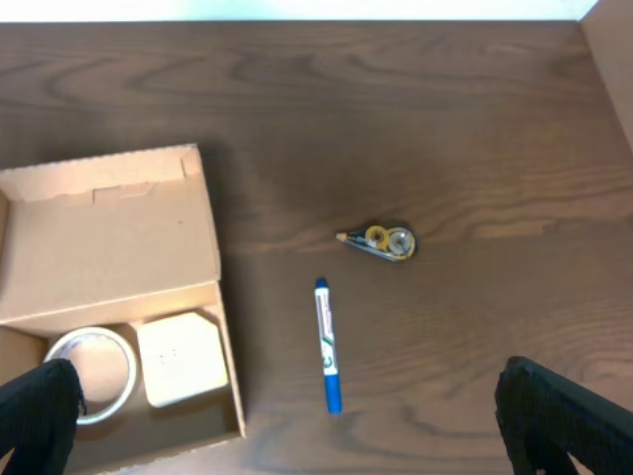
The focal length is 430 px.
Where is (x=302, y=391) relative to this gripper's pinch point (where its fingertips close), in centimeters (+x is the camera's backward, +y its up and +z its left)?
(-36.1, -12.9, 0.8)

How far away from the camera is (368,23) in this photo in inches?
25.12

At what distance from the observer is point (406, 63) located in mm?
624

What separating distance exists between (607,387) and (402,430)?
251mm

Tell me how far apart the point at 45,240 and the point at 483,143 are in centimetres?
54.4

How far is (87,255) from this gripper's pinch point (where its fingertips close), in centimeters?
35.3

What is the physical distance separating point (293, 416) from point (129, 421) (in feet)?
0.543

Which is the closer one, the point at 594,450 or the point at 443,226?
the point at 594,450

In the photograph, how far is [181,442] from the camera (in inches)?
16.44

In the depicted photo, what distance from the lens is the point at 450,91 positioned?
0.620 meters

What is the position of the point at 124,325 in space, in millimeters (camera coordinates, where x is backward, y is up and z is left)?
(-441, -93, 204)

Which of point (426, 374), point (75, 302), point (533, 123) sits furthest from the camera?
point (533, 123)

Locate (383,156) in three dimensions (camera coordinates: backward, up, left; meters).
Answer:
(-0.566, 0.106, -0.086)

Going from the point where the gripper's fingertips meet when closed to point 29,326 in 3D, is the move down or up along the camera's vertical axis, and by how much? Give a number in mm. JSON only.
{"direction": "down", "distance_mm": 45}

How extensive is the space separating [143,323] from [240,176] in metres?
0.207

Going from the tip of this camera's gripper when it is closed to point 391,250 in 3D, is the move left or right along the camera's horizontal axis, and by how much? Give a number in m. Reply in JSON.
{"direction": "right", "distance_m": 0.094}

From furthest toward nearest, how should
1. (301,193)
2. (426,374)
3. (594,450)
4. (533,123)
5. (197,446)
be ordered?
1. (533,123)
2. (301,193)
3. (426,374)
4. (197,446)
5. (594,450)

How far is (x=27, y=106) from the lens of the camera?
0.506m

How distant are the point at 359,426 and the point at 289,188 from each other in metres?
0.282

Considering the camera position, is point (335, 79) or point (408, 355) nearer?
point (408, 355)

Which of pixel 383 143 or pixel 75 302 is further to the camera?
pixel 383 143

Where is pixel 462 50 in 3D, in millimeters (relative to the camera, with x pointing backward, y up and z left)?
(-649, 277, -215)

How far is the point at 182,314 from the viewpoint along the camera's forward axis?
17.40 inches

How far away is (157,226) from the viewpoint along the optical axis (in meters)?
0.406

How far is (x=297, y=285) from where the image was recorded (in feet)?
1.613

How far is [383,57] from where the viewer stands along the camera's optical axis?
2.037 ft

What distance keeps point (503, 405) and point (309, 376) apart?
1.261 feet
